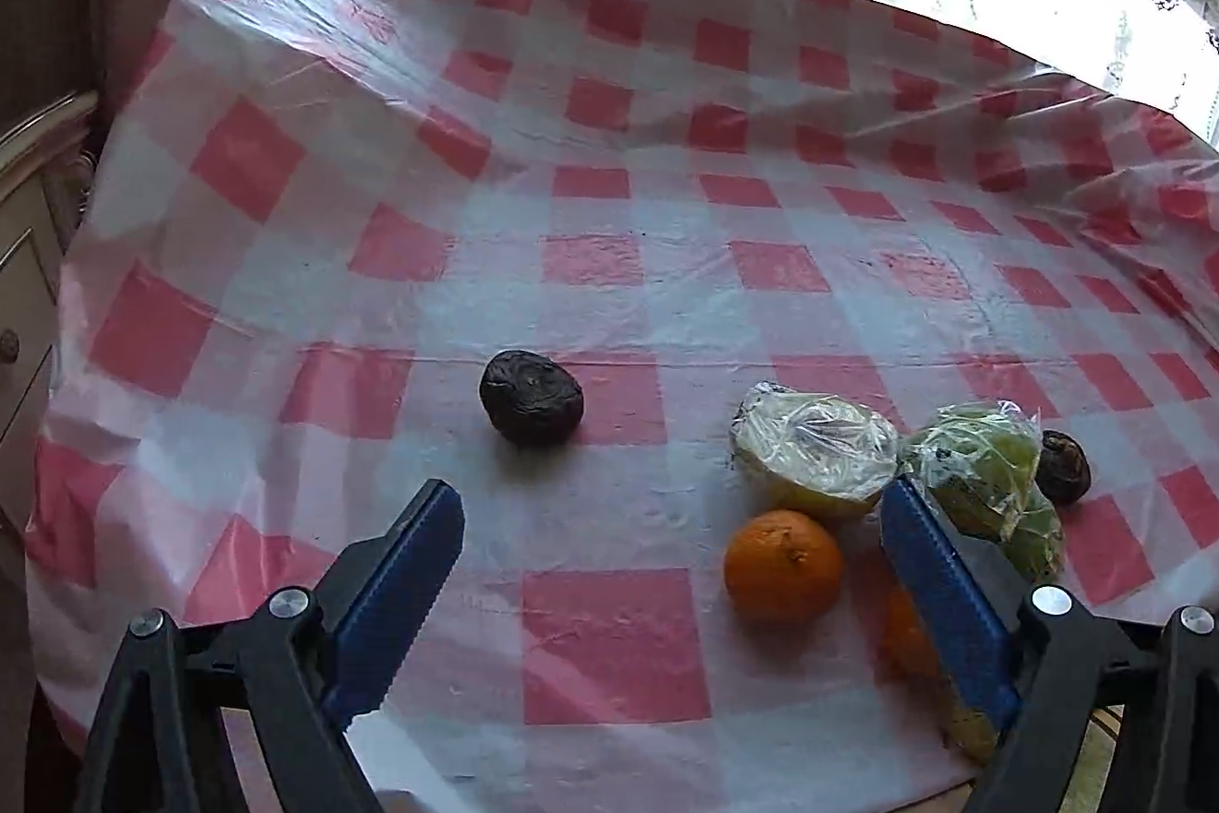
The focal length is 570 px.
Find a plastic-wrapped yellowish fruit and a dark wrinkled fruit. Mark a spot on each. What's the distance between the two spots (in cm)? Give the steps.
Plastic-wrapped yellowish fruit: at (817, 455), depth ≈ 19.0 cm
Dark wrinkled fruit: at (532, 397), depth ≈ 20.9 cm
Gap in the image plane ≈ 10.4 cm
Depth gap = 20.9 - 19.0 = 1.9 cm
Distance = √(gap in the image plane² + depth gap²) = √(10.4² + 1.9²) = 10.6 cm
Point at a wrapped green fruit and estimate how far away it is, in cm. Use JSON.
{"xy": [987, 478], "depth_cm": 16.4}
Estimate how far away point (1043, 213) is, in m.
0.54
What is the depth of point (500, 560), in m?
0.18
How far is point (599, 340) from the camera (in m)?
0.27
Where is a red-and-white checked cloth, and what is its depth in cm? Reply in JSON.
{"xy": [618, 266], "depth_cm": 32.6}
